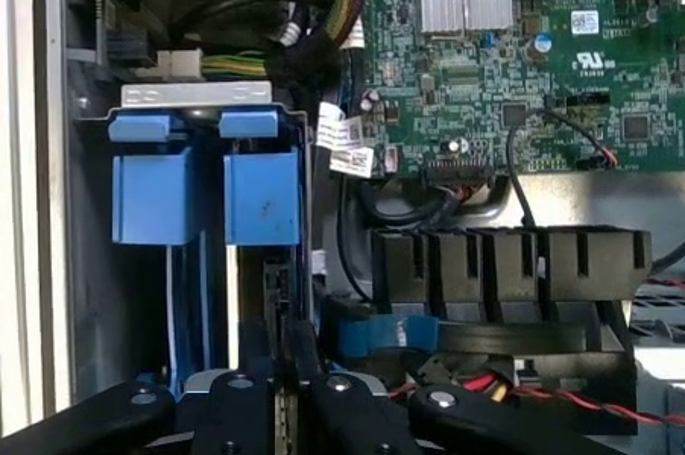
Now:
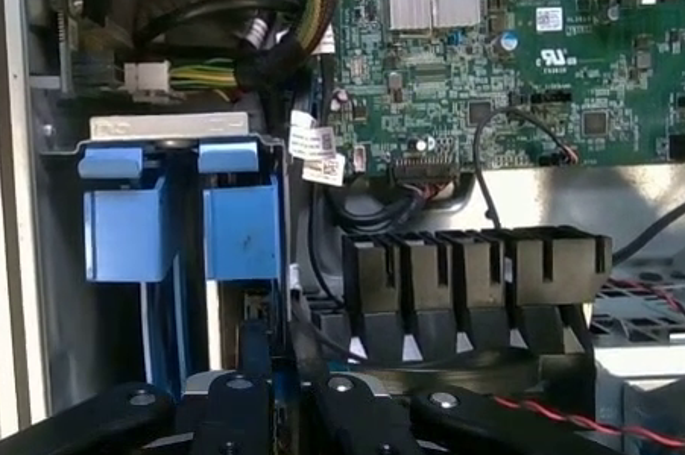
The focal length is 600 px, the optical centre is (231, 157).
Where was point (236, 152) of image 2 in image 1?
[257, 118]
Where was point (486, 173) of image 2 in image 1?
[521, 177]
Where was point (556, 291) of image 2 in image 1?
[592, 287]
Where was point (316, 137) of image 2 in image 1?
[344, 128]
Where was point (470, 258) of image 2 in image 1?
[500, 250]
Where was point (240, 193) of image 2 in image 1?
[260, 159]
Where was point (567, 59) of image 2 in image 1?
[604, 63]
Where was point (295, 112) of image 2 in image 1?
[324, 104]
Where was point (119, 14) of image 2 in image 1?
[154, 3]
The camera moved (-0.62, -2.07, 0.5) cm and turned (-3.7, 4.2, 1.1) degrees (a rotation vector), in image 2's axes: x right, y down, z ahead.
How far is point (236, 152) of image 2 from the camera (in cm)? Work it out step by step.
Match in image 1: (257, 118)
Lens distortion: small
Without the rotation = (257, 118) rotated by (3.7, -4.2, -1.1) degrees = (212, 79)
Shift in y = 79 − 152 = -73 px
Pixels from centre = 79 − 157 = -78 px
Depth = (focal length × move down − pixels from centre × move ahead) ÷ shift = (600 × (-2.07) − (-78) × 0.5) ÷ (-73) = (-1242 − (-39)) ÷ (-73) = -1203 ÷ (-73) = 16.5 cm
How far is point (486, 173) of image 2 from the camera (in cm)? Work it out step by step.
Match in image 1: (521, 177)
Lens distortion: small
Without the rotation = (521, 177) rotated by (3.7, -4.2, -1.1) degrees = (469, 133)
Shift in y = 133 − 173 = -40 px
Pixels from centre = 133 − 157 = -24 px
Depth = (focal length × move down − pixels from centre × move ahead) ÷ shift = (600 × (-2.07) − (-24) × 0.5) ÷ (-40) = (-1242 − (-12)) ÷ (-40) = -1230 ÷ (-40) = 30.8 cm
